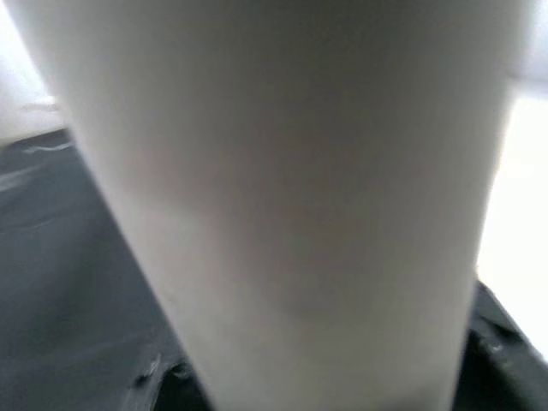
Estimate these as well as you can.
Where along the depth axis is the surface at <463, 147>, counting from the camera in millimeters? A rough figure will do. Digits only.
69
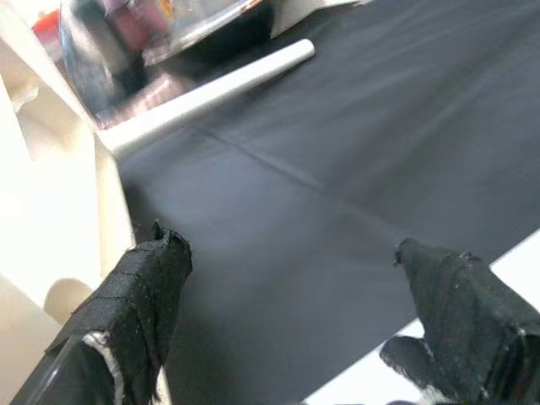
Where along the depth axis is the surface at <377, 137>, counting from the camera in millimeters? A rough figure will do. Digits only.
335
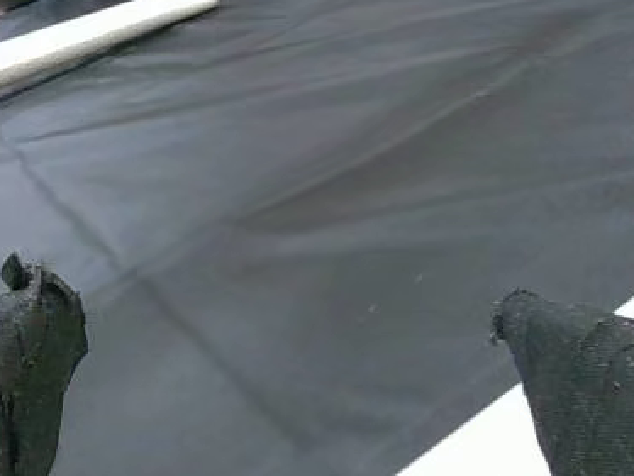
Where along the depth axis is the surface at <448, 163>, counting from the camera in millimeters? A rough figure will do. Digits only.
316
